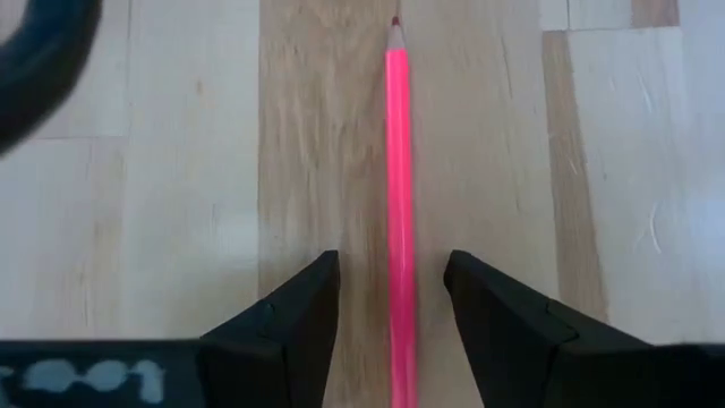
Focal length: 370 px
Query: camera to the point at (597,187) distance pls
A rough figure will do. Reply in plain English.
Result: The point at (597,187) sits 95 mm from the camera.
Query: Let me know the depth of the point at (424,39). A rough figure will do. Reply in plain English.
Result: In camera coordinates, the point at (424,39) has a depth of 97 mm.
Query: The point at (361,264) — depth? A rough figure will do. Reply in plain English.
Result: Looking through the camera, the point at (361,264) is about 94 mm away.
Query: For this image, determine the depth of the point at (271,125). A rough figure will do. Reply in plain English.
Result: The distance from the camera to the point at (271,125) is 97 mm.
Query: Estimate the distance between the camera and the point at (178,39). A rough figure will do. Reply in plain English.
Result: From the lens, the point at (178,39) is about 98 mm away.
